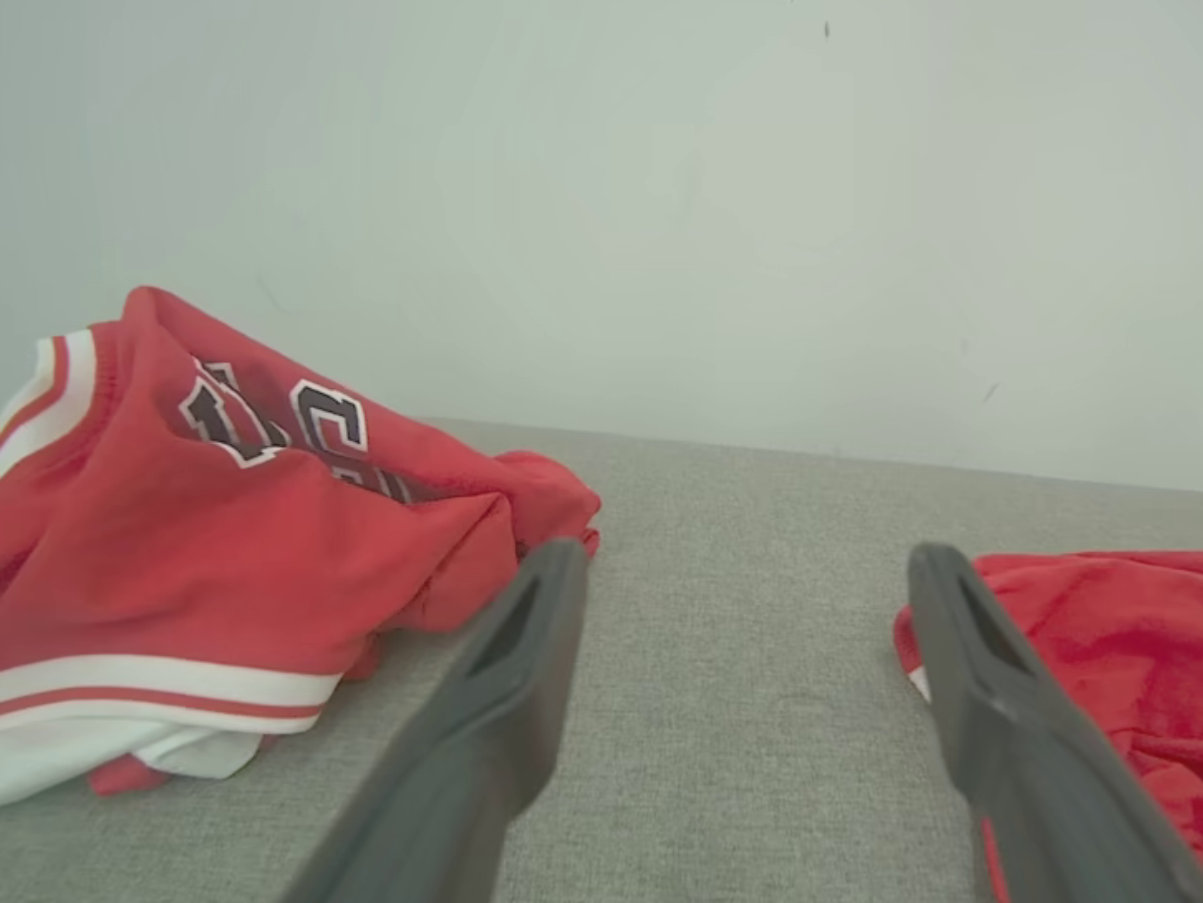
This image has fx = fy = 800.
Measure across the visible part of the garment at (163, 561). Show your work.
Physical size ≈ 13.3 cm
Opposite edges: (38, 357), (270, 734)
Size in pixels = √((270 - 38)² + (734 - 357)²) = 443 px
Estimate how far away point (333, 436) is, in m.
0.277
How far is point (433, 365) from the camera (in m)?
0.658
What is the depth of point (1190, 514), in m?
0.479
